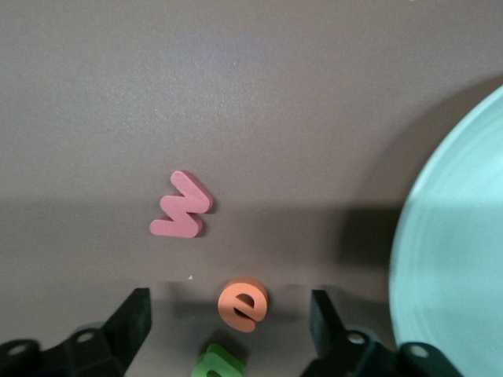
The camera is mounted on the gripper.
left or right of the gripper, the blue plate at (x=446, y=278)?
right

